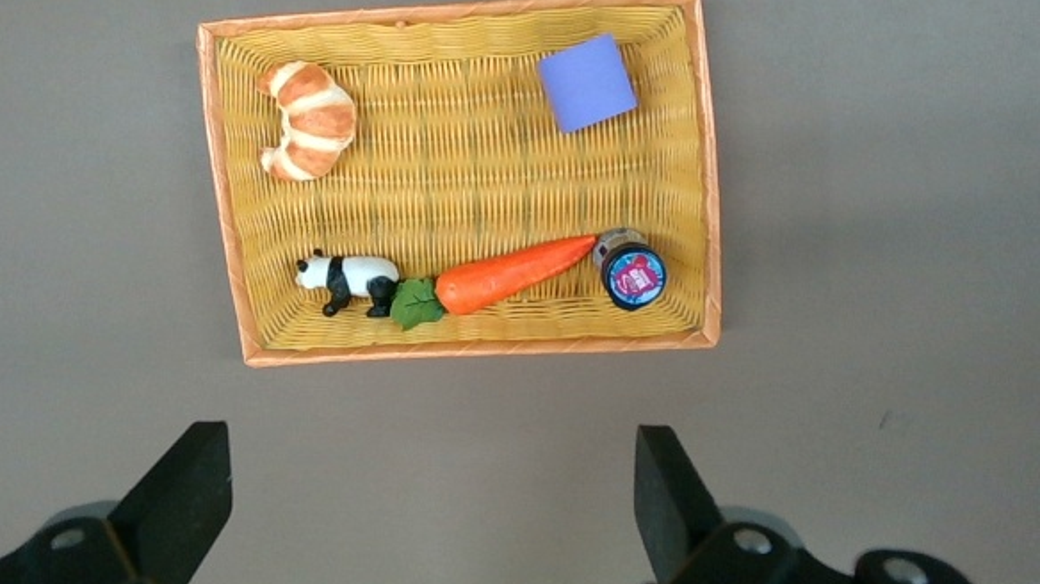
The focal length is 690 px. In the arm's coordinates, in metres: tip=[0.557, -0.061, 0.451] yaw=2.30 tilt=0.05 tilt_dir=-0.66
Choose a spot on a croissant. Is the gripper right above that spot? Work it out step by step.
Croissant: at (317, 109)
Going straight down, the gripper lands at: (490, 225)
Error right in the picture ≈ -0.138 m
Error up in the picture ≈ 0.103 m
Picture right, in the arm's axes = (cos(yaw), sin(yaw)) = (cos(2.30), sin(2.30)) = (-0.666, 0.746)
Picture up, in the arm's axes = (-sin(yaw), cos(yaw)) = (-0.746, -0.666)
Move = error right × picture right + error up × picture up = -0.138 × (-0.666, 0.746) + 0.103 × (-0.746, -0.666) = (0.015, -0.172) m
New position = tip + move = (0.557, -0.061) + (0.015, -0.172) = (0.572, -0.233) m
Length of the move = √(0.015² + (-0.172)²) = 0.173 m
Lined up (within 0.02 m)? 0.173 ≥ 0.02, so no
